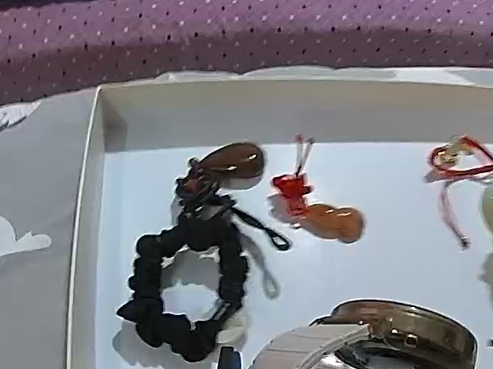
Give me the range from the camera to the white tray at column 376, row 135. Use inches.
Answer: 12.3 in
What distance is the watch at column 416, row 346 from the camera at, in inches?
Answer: 4.7 in
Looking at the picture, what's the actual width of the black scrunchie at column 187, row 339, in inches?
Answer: 2.1 in
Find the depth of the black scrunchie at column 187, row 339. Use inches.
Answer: 8.7 in
